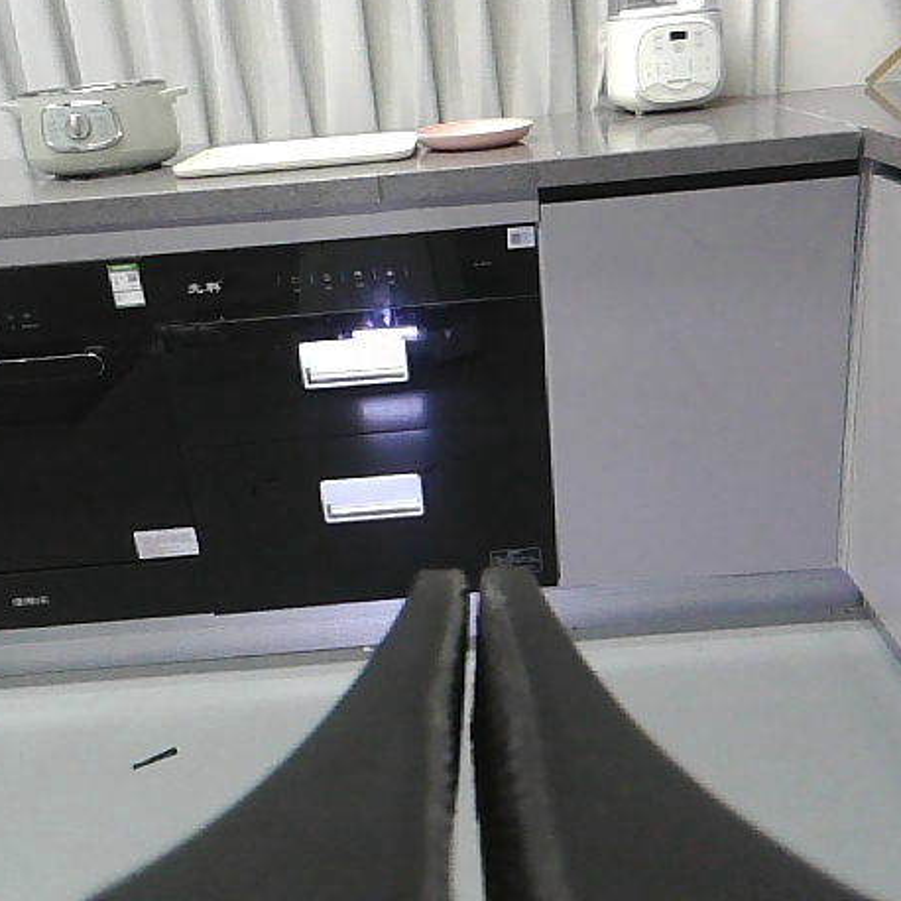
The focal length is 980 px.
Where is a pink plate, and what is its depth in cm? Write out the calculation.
Pixel: (482, 132)
Endpoints: (419, 138), (527, 130)
Span in pixels = sqrt((527 - 419)^2 + (138 - 130)^2) = 108 px
Actual span: about 17.1 cm
Distance from the camera = focal length * actual span / span in pixels = 980 * 17.1 / 108 = 155.2 cm
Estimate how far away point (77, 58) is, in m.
1.94
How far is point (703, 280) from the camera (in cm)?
145.5
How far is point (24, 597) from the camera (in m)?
1.66
